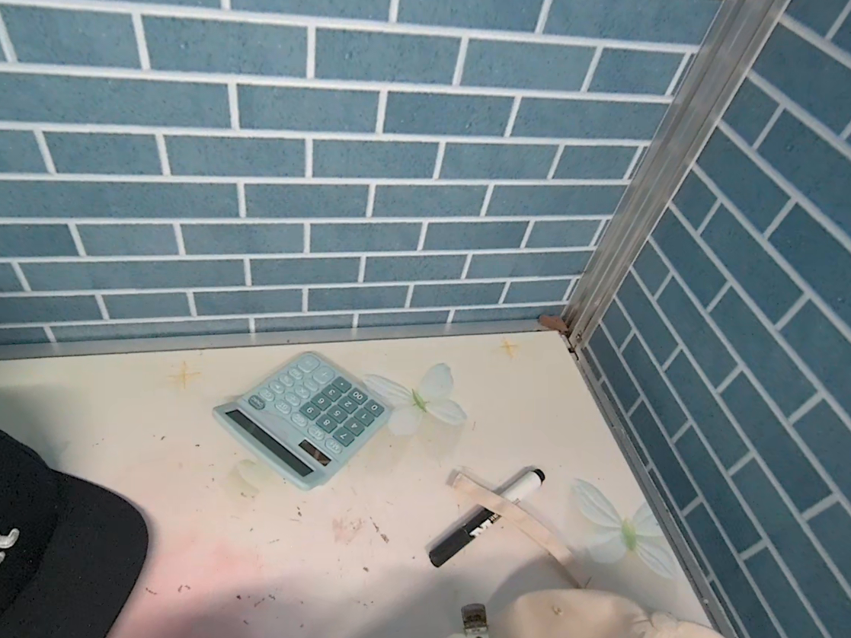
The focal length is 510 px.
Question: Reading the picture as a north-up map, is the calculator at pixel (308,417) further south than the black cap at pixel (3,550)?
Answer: no

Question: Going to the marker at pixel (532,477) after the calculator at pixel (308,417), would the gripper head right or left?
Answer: right

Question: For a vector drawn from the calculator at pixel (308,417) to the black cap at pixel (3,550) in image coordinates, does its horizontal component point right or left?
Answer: left

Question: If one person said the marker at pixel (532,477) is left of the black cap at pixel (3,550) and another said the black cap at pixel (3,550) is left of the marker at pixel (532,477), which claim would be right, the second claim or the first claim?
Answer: the second claim

